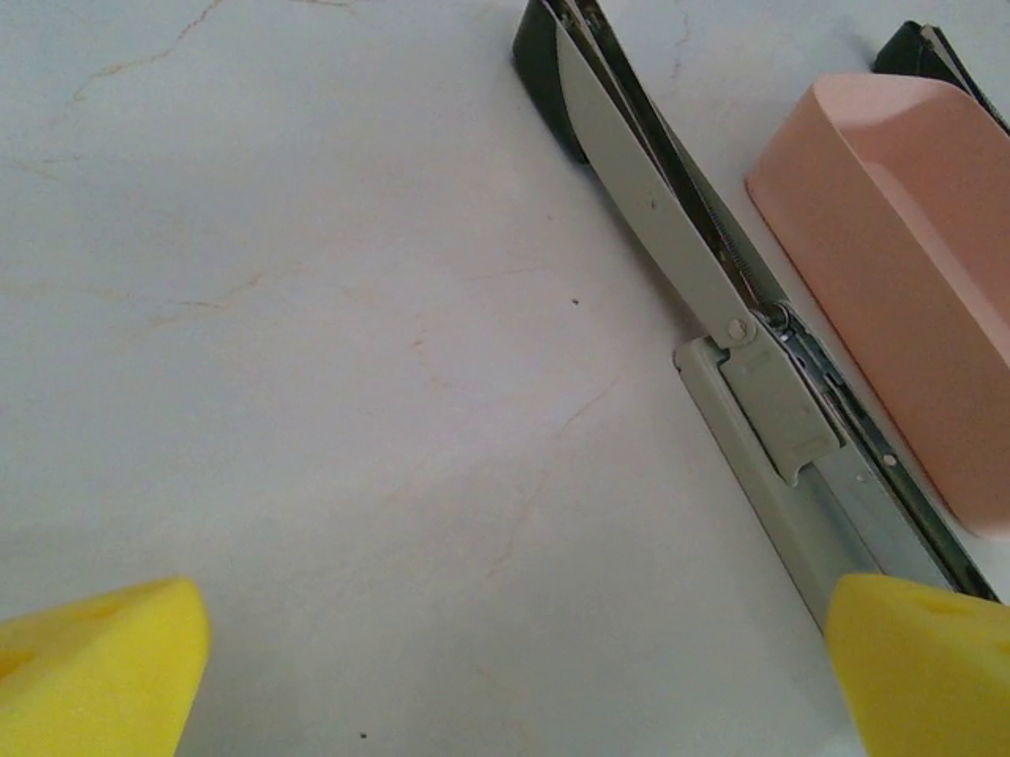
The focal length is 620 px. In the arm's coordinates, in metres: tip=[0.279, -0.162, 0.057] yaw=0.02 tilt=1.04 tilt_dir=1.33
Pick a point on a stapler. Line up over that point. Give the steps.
Stapler: at (726, 317)
Going straight down, the gripper lands at: (432, 646)
Gap right in the picture ≈ 0.076 m
Gap up in the picture ≈ 0.088 m
Picture right, in the arm's axes = (cos(yaw), sin(yaw)) = (cos(0.02), sin(0.02)) = (1.000, 0.020)
Picture up, in the arm's axes = (-sin(yaw), cos(yaw)) = (-0.020, 1.000)
Move = gap right · picture right + gap up · picture up = 0.076 · (1.000, 0.020) + 0.088 · (-0.020, 1.000) = (0.074, 0.090) m
Target = tip + move = (0.279, -0.162) + (0.074, 0.090) = (0.353, -0.072) m
Length of the move = √(0.074² + 0.090²) = 0.117 m
Lined up to begin with (within 0.02 m)? 0.117 ≥ 0.02, so no
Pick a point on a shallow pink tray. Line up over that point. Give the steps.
Shallow pink tray: at (901, 270)
Going straight down, the gripper lands at: (432, 646)
Gap right in the picture ≈ 0.141 m
Gap up in the picture ≈ 0.115 m
Picture right, in the arm's axes = (cos(yaw), sin(yaw)) = (cos(0.02), sin(0.02)) = (1.000, 0.020)
Picture up, in the arm's axes = (-sin(yaw), cos(yaw)) = (-0.020, 1.000)
Move = gap right · picture right + gap up · picture up = 0.141 · (1.000, 0.020) + 0.115 · (-0.020, 1.000) = (0.139, 0.118) m
Target = tip + move = (0.279, -0.162) + (0.139, 0.118) = (0.418, -0.044) m
Length of the move = √(0.139² + 0.118²) = 0.182 m
Lined up to begin with (within 0.02 m)? 0.182 ≥ 0.02, so no
